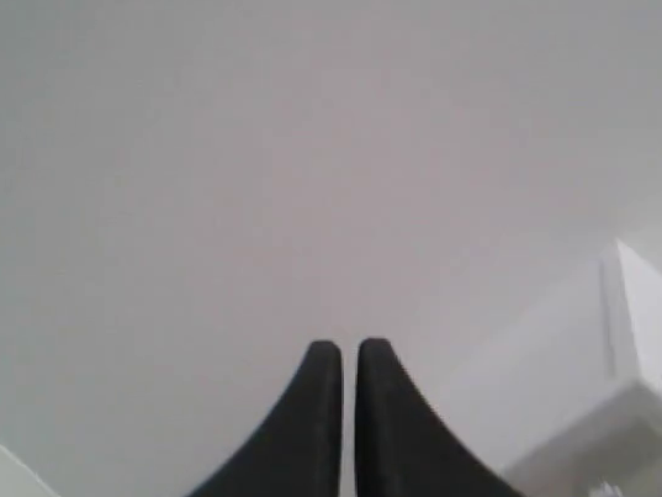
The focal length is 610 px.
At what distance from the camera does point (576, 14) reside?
46.4 centimetres

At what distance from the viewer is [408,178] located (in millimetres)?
554

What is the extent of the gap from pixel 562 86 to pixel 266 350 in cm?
40.3

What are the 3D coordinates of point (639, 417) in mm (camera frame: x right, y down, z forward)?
(194, 106, 386)

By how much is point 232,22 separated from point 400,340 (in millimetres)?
345

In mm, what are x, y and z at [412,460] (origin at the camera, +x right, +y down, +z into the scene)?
(10, 27, 78)

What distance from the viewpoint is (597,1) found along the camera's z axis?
0.46 m

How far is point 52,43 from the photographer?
0.60 m

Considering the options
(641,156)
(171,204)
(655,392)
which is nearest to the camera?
(655,392)

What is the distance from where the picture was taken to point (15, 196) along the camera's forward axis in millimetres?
676

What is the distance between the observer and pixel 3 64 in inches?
24.48

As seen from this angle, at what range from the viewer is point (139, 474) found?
812mm

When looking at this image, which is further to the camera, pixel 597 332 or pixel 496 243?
pixel 496 243

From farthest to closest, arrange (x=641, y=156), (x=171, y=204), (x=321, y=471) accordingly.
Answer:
(x=171, y=204), (x=641, y=156), (x=321, y=471)

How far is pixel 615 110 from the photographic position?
0.48m

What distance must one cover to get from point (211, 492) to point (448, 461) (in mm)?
29

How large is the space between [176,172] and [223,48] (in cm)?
13.4

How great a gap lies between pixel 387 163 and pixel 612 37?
0.21m

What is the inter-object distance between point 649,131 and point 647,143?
0.033 feet

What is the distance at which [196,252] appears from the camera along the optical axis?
0.65m

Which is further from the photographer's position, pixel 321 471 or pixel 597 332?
pixel 597 332

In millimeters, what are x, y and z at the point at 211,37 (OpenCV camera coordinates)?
(-109, -192, 550)

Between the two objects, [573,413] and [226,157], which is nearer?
[573,413]
